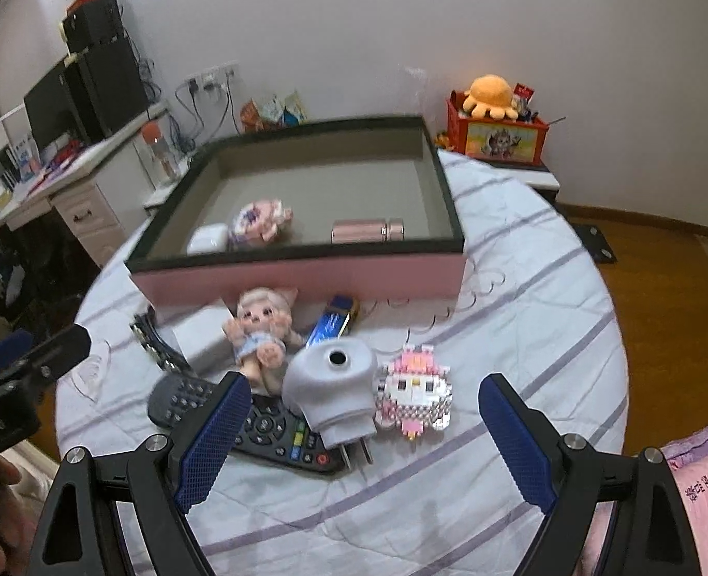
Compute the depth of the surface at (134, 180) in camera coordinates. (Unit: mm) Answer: 921 mm
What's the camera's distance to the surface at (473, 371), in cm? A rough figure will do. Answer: 20 cm
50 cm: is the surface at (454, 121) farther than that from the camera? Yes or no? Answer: Yes
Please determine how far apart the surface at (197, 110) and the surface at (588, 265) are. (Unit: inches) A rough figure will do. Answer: 54 in
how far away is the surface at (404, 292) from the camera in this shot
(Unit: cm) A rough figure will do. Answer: 24 cm
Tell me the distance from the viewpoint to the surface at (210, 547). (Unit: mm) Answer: 132 mm
